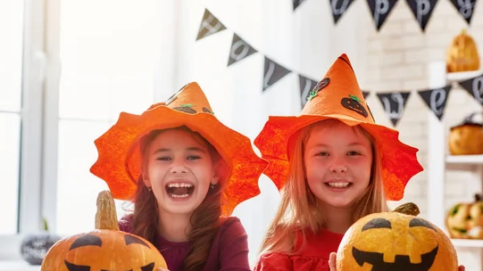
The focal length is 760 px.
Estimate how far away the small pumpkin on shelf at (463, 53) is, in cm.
396.1
